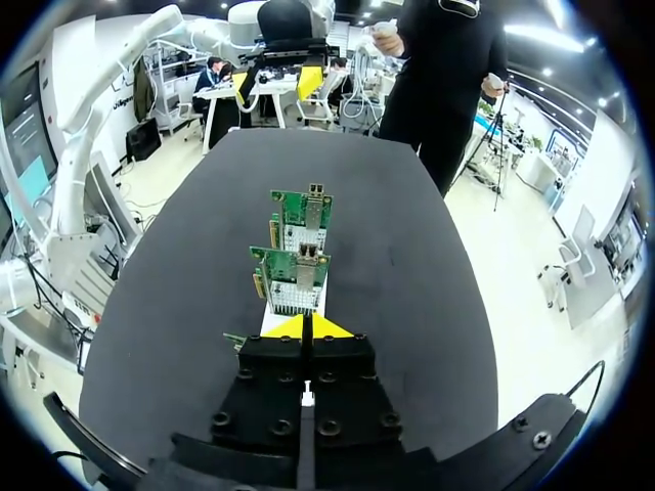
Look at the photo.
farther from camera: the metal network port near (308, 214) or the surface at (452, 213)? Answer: surface at (452, 213)
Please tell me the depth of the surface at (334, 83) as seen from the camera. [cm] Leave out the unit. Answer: 213.8
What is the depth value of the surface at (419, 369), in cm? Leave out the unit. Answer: 22.5
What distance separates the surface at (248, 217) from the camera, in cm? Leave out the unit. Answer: 39.9
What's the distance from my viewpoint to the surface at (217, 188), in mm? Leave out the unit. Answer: 459
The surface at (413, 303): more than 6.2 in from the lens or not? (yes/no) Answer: Yes.
